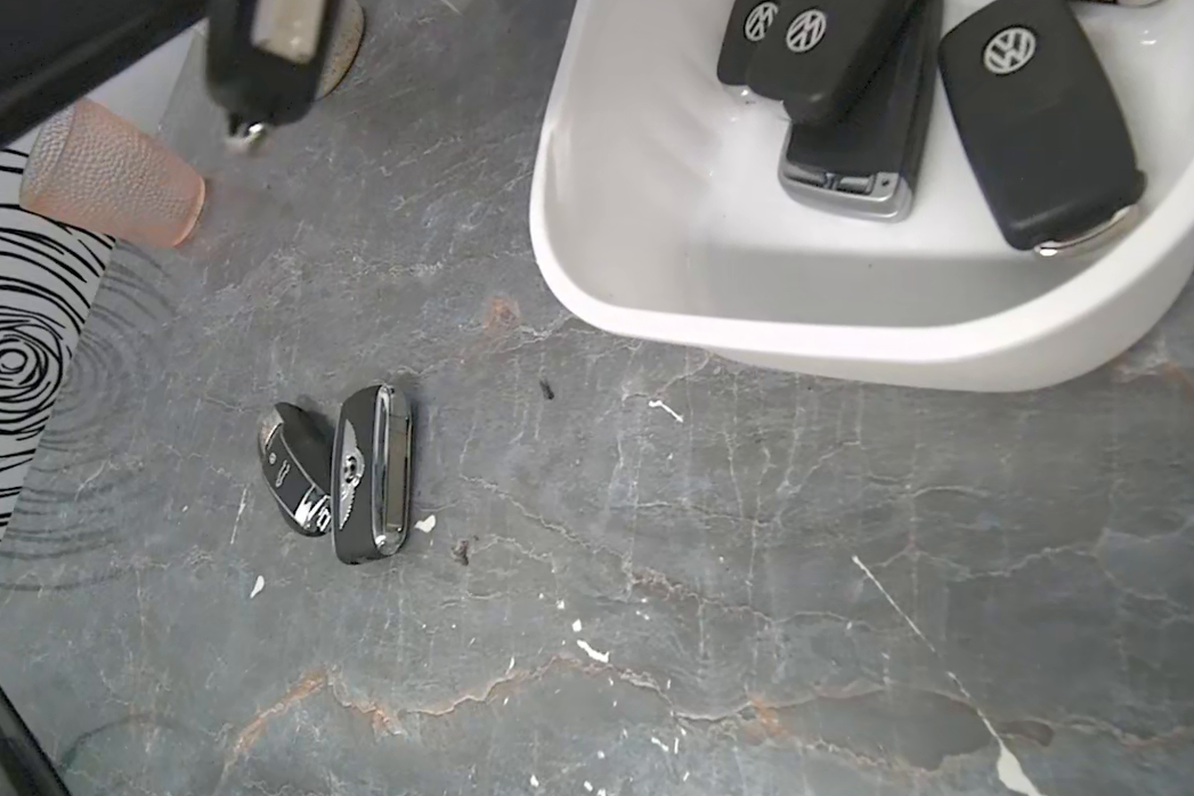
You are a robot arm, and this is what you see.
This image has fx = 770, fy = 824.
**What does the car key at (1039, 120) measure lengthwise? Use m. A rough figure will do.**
0.07 m

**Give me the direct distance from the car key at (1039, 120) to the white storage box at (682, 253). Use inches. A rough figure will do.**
4 in

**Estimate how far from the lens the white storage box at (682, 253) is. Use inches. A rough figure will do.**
10 in

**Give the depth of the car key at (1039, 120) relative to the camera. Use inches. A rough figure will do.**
7 in

